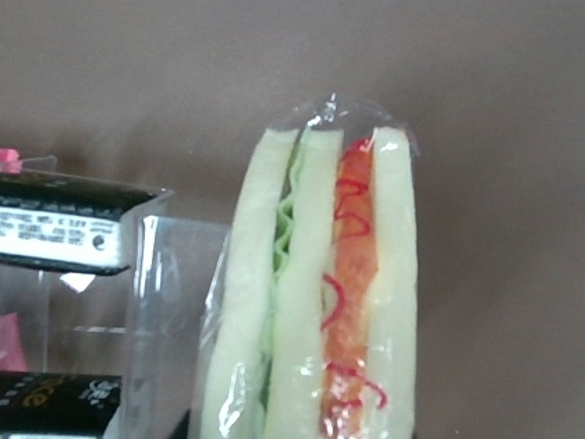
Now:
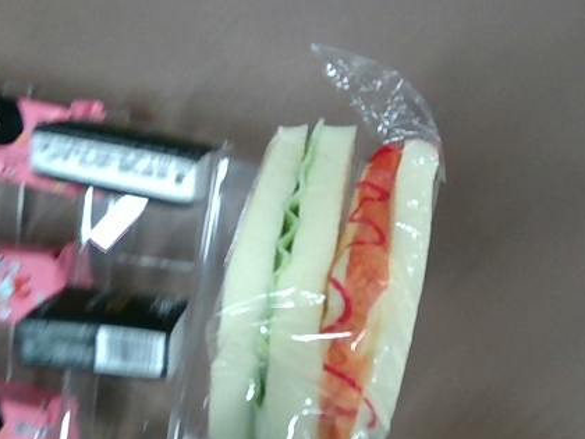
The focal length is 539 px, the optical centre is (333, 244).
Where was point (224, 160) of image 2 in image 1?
[153, 217]
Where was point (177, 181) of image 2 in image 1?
[96, 245]
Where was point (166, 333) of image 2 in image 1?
[98, 435]
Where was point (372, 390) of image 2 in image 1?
moved
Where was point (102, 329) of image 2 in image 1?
[15, 433]
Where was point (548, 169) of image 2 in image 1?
[540, 189]
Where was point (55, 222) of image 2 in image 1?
out of view
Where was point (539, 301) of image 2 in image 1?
[543, 337]
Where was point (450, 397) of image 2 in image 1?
out of view
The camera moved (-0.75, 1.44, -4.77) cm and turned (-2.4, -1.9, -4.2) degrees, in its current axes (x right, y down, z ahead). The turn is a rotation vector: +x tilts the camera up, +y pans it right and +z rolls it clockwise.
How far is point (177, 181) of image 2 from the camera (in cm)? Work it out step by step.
Same point in image 1: (96, 245)
Lens distortion: small
Corrected for the turn = (96, 245) rotated by (2.4, 1.9, 4.2) degrees = (118, 206)
Shift in x = 118 − 177 = -59 px
Pixels from centre = 118 − 333 = -215 px
Depth = (focal length × move right − pixels from centre × move ahead) ÷ shift = (539 × (-0.75) − (-215) × (-4.77)) ÷ (-59) = (-404.25 − 1025.55) ÷ (-59) = -1429.8 ÷ (-59) = 24.2 cm
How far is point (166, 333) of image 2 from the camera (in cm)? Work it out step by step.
Same point in image 1: (98, 435)
Lens distortion: small
Corrected for the turn = (98, 435) rotated by (2.4, 1.9, 4.2) degrees = (110, 391)
Shift in y = 391 − 333 = 58 px
Pixels from centre = 391 − 244 = 147 px
Depth = (focal length × move down − pixels from centre × move ahead) ÷ shift = (539 × 1.44 − 147 × (-4.77)) ÷ 58 = (776.16 − (-701.19)) ÷ 58 = 1477.35 ÷ 58 = 25.5 cm
